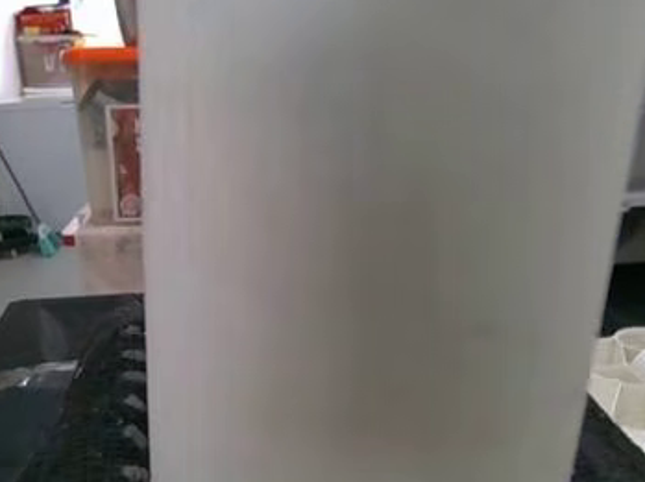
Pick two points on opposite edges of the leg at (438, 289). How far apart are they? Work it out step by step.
Actual size ≈ 3.8 cm
Edges: (146, 289), (605, 289)
Size in pixels = 605 - 146 = 459 px
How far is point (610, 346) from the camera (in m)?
0.553
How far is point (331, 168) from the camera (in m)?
0.054
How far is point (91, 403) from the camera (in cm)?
6.9
